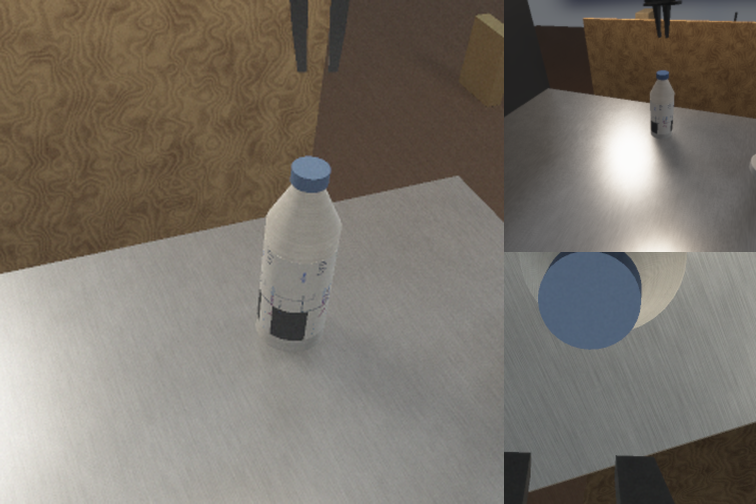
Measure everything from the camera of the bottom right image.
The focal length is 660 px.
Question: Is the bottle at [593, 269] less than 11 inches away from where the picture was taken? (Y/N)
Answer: Y

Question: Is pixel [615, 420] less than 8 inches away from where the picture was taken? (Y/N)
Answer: N

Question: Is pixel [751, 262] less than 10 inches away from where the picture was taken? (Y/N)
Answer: N

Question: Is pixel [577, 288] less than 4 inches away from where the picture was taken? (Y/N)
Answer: N

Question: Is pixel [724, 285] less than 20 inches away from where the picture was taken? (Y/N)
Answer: Y

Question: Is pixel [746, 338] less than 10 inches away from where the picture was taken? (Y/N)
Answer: N

